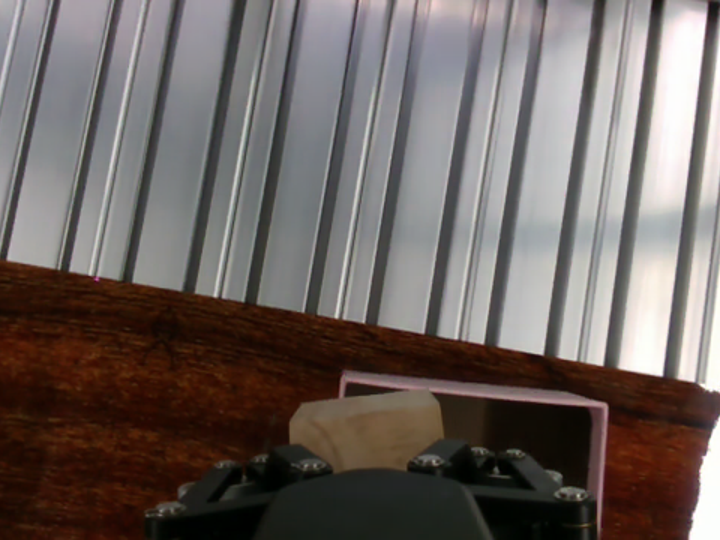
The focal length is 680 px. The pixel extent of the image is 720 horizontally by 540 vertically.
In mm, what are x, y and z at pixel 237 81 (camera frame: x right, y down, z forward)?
(-81, -125, 456)

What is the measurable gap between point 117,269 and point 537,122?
295 millimetres

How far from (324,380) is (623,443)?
200mm

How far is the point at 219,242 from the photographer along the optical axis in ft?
1.465

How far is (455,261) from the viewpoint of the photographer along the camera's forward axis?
1.476 ft

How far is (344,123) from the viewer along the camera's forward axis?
0.456 m

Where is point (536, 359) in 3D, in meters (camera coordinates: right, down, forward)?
(0.116, 0.059, 0.444)

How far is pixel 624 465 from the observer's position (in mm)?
440

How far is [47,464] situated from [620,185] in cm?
41.5

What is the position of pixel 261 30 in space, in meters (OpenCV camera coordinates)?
(-0.066, -0.160, 0.460)

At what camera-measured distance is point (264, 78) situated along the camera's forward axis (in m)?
0.457

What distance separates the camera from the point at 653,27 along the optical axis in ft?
1.544

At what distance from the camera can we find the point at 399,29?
463mm

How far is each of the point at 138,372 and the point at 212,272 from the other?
0.079 meters

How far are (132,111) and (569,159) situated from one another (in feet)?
0.961

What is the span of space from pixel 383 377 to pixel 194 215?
164 mm

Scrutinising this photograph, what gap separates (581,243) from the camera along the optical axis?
45.3 centimetres

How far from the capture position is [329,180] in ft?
1.484
